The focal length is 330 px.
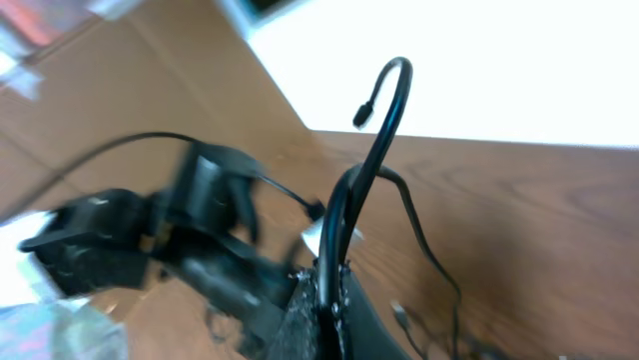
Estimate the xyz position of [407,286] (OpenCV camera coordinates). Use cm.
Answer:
(13.9, 16.4, 49.1)

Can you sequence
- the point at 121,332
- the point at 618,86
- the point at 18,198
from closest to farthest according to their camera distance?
1. the point at 618,86
2. the point at 18,198
3. the point at 121,332

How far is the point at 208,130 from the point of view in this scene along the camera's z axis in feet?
3.111

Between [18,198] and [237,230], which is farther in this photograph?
[18,198]

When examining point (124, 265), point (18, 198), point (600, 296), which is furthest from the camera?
point (18, 198)

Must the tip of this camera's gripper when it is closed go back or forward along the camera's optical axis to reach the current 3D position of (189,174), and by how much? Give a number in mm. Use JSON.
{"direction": "forward", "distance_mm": 151}

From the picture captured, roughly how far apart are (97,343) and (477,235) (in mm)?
995

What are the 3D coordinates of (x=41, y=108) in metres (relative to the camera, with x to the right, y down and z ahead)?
(-0.630, -0.161, 0.735)

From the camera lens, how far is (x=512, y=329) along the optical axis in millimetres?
377

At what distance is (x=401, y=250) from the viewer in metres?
0.547

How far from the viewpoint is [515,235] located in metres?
0.456

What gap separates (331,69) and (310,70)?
0.092 meters

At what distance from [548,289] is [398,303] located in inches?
7.48

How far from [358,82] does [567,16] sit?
428mm

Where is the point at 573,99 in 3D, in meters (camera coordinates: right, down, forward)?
(0.370, -0.114, 0.461)

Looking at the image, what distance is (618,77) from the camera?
0.407m

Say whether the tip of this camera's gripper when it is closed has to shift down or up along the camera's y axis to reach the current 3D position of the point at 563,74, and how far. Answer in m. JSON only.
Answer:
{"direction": "up", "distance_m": 0.180}

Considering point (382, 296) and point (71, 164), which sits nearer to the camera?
point (382, 296)

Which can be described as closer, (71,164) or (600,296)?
(600,296)

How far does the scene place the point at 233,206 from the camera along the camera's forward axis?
0.253 m

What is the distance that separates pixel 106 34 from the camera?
0.780 m

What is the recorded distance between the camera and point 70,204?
26.3 cm

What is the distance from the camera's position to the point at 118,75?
80.6 cm

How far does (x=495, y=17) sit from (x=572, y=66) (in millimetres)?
121

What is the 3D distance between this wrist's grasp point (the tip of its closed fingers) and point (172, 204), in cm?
18.8

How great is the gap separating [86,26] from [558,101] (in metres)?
0.987

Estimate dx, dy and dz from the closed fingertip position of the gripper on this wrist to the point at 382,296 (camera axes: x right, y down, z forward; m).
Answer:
(0.103, 0.148, 0.408)
